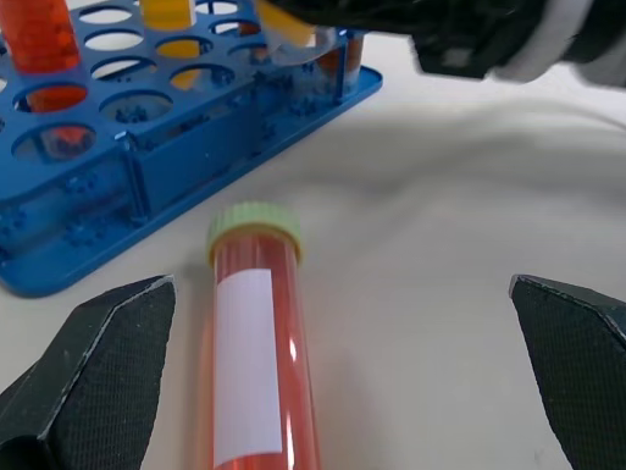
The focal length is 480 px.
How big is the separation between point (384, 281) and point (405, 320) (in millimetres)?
20

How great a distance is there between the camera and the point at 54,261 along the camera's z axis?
7.13 inches

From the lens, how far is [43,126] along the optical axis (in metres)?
0.179

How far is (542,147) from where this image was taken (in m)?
0.259

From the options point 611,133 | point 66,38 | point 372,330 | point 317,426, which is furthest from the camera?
point 611,133

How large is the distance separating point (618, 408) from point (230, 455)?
3.21 inches

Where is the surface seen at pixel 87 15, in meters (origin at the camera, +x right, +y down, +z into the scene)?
(-0.126, -0.123, 0.270)

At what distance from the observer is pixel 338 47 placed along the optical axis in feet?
0.855

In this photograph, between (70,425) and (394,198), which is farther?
(394,198)

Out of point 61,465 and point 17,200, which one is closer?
point 61,465

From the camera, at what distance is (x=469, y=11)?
153 millimetres

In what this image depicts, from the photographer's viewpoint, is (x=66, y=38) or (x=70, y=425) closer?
(x=70, y=425)

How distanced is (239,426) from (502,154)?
0.651 feet

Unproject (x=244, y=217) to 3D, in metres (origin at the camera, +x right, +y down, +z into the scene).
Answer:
(-0.024, -0.006, 0.169)

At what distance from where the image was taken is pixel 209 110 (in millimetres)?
206

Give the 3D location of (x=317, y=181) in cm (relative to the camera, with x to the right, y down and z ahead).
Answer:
(0.2, -2.6, 23.5)

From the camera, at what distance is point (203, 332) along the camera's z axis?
164 millimetres

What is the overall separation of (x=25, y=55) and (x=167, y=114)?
7.7 cm

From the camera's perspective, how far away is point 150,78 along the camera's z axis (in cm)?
21.0

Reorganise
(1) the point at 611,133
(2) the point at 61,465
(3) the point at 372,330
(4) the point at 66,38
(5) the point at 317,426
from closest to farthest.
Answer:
(2) the point at 61,465 → (5) the point at 317,426 → (3) the point at 372,330 → (4) the point at 66,38 → (1) the point at 611,133

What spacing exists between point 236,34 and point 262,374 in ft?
0.672

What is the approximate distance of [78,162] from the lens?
0.163 metres

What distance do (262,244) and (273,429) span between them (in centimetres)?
6.5
